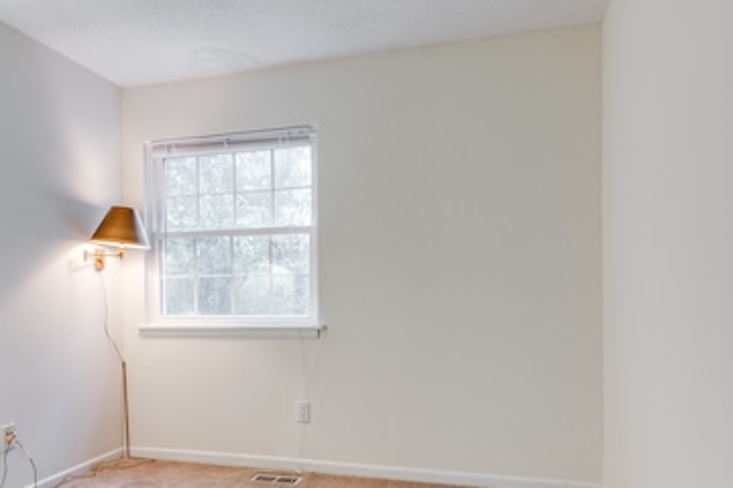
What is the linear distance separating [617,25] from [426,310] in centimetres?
162

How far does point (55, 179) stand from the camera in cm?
320

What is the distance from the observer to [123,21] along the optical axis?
2968mm

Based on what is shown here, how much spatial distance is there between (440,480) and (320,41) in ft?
8.19

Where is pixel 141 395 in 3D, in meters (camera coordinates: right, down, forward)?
(-1.46, 0.99, 3.67)

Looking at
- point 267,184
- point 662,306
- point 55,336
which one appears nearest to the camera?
point 662,306

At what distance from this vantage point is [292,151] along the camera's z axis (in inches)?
145

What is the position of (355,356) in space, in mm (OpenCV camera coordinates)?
(-77, 661, 3440)

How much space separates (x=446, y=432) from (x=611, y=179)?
5.03 feet

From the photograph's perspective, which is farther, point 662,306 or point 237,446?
point 237,446

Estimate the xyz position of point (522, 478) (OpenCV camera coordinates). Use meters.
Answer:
(0.81, 1.25, 3.20)

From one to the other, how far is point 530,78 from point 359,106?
925mm

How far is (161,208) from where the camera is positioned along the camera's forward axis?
381 centimetres

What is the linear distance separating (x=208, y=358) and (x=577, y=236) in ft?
7.29

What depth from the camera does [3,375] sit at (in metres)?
2.73

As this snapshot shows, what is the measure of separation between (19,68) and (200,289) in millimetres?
1599

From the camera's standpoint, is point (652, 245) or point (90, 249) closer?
point (652, 245)

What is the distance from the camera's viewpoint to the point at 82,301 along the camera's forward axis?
3350 millimetres

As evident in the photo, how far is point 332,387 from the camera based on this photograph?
3452 millimetres

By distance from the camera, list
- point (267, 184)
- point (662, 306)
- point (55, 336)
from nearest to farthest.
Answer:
point (662, 306) < point (55, 336) < point (267, 184)

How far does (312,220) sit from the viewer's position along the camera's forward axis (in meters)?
3.59

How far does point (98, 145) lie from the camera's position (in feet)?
11.8

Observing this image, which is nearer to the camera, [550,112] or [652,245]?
[652,245]
